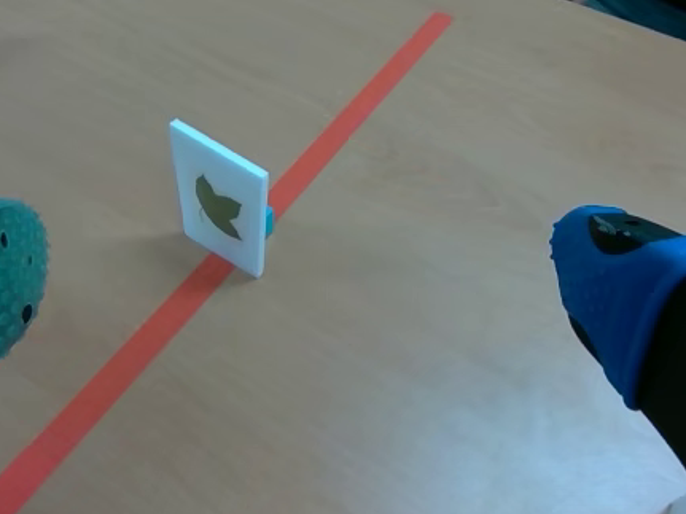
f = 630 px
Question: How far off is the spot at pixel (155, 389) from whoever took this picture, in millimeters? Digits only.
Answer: 347

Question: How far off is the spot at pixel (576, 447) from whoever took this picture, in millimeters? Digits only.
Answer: 339

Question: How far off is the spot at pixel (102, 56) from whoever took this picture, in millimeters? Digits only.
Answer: 508

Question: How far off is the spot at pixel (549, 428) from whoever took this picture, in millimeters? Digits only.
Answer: 345

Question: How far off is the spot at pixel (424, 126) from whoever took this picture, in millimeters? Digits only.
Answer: 477

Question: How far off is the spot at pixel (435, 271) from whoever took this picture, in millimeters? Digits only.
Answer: 400

